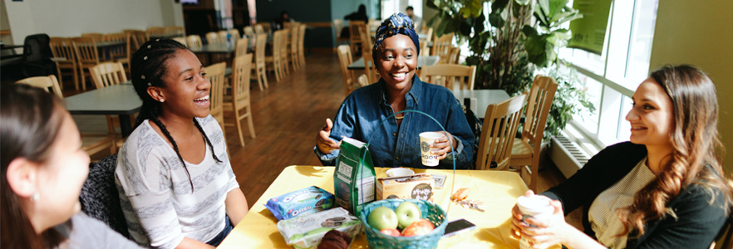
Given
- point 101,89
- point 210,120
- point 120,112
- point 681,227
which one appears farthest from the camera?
point 101,89

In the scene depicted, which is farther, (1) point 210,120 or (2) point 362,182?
(1) point 210,120

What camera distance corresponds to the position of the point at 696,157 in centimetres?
106

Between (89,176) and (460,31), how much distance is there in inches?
130

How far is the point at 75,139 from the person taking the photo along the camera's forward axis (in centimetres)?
84

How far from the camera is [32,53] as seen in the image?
6.46 metres

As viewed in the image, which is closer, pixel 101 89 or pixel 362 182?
pixel 362 182

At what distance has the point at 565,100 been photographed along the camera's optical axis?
3242 mm

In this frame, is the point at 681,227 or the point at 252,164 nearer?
the point at 681,227

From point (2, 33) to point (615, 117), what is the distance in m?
8.71

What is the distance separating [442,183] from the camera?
1.51 metres

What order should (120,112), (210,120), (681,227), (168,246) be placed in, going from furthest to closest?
1. (120,112)
2. (210,120)
3. (168,246)
4. (681,227)

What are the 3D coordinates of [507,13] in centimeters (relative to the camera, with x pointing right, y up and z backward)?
(129, 101, -392)

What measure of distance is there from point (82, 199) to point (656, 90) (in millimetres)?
1594

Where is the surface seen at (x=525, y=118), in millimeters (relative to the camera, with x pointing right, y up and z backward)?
(1009, 40, -2715)

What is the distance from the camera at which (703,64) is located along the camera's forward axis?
1847mm

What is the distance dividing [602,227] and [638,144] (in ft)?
0.88

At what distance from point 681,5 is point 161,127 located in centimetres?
237

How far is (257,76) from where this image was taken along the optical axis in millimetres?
7363

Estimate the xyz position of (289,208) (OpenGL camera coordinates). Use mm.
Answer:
(-230, -252, -1280)

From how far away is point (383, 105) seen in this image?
6.00 ft

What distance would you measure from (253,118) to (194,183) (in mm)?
4195

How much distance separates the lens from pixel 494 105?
181 cm
